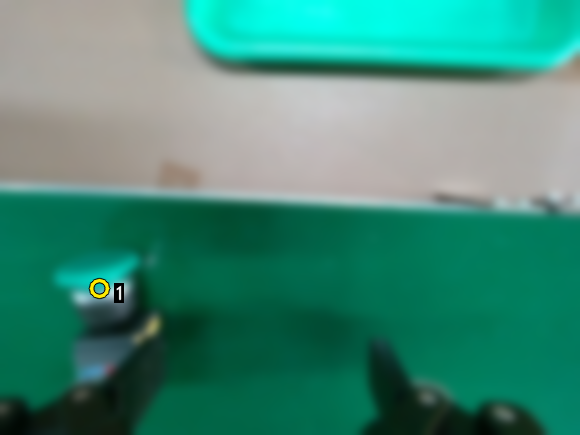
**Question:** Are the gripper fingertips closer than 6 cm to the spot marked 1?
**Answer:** no

